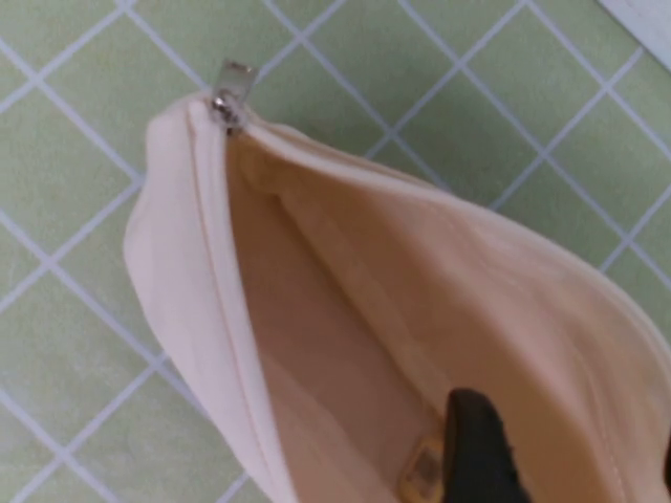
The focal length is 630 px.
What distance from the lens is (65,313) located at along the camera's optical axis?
219 millimetres

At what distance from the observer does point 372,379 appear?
0.738ft

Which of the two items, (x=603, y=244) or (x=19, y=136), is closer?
(x=19, y=136)

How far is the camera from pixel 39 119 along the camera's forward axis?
8.88 inches

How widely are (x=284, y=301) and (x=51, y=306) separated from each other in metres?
0.08

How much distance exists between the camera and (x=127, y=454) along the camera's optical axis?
0.21 m

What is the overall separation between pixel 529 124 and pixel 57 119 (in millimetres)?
184

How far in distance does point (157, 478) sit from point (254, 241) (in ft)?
0.28

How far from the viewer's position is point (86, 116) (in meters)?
0.23

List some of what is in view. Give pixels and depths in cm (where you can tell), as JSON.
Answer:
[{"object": "small tan eraser", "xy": [424, 473]}, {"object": "pencil case", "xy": [315, 262], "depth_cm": 22.6}]

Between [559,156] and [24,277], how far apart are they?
211 millimetres

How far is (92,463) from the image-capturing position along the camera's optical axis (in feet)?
0.69

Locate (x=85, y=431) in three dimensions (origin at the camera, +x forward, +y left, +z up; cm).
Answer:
(21.4, 8.3, -5.5)

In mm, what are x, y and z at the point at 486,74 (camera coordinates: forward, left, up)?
(265, -63, 79)

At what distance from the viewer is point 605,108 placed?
27.5 cm

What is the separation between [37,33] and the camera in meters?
0.23

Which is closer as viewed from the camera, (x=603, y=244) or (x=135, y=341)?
(x=135, y=341)
